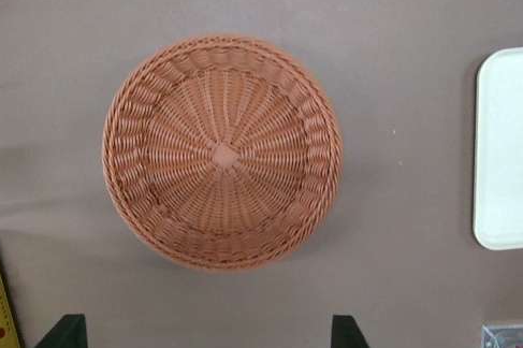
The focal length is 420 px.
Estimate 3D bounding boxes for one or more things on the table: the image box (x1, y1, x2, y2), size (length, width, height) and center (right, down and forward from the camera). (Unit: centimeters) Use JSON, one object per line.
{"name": "round wicker basket", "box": [102, 34, 343, 271], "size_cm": [28.2, 28.1, 5.8], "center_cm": [-5.0, -2.3, 53.4]}

